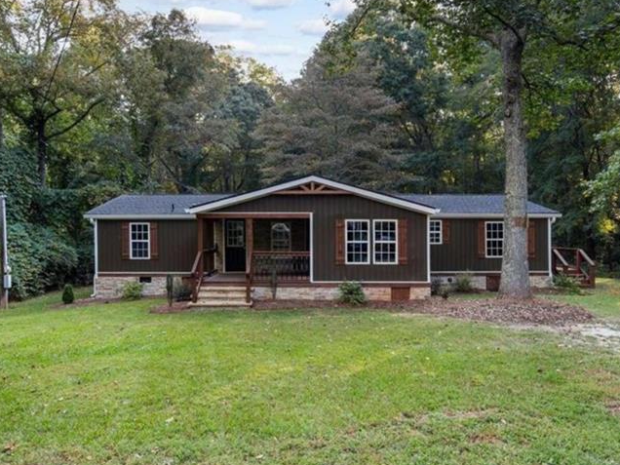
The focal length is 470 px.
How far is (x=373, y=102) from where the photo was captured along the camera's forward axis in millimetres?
23494

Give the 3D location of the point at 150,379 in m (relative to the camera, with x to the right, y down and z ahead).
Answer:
(-2.09, 1.93, 6.14)

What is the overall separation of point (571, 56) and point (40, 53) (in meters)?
20.9

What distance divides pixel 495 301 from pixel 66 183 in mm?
23062

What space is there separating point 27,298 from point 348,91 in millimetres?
16570

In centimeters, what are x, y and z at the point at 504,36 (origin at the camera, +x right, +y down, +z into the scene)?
(502, -506, 1222)

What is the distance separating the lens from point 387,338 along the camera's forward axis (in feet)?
26.7

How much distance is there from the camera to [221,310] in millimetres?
11644

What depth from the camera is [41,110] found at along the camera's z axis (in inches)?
840

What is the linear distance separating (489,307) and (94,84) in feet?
63.7

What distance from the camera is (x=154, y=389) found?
19.0 ft

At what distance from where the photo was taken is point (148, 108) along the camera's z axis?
23531 mm

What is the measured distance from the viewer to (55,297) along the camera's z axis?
52.3ft

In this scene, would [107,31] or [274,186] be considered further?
[107,31]

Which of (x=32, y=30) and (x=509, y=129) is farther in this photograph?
(x=32, y=30)

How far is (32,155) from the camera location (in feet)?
70.9

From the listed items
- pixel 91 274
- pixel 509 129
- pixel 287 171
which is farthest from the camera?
pixel 287 171

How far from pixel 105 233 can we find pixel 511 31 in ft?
43.6

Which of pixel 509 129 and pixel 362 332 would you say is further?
pixel 509 129

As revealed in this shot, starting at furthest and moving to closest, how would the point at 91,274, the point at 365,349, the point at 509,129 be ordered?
the point at 91,274, the point at 509,129, the point at 365,349

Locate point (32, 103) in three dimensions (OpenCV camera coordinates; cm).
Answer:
(-1273, -590, 2155)

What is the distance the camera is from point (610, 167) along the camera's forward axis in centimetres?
1311

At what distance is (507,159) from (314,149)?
12.5 m
